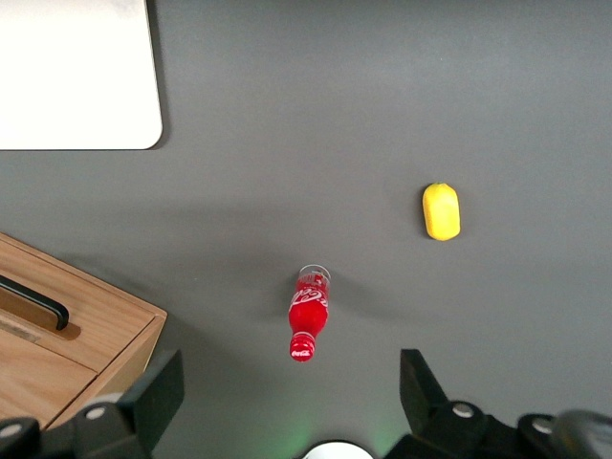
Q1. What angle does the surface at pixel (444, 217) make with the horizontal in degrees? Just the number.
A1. 7

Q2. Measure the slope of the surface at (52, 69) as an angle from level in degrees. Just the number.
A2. 0

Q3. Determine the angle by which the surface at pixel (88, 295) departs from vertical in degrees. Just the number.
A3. 1

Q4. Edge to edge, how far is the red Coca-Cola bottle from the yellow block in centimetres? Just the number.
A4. 15.5

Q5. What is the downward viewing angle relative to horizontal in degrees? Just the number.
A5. 71

